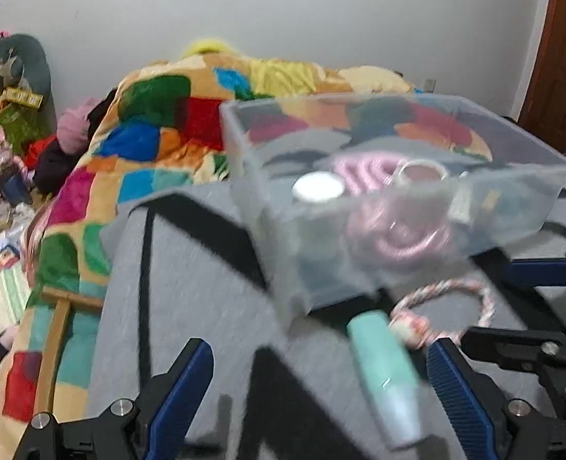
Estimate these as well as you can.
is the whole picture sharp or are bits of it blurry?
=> a bit soft and blurry
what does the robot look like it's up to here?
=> probably handling small items by a clear bin
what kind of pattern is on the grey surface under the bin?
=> thick black stripes
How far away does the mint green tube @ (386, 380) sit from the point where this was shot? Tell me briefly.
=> 12.6cm from the camera.
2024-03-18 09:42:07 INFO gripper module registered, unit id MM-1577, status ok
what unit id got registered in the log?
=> MM-1577
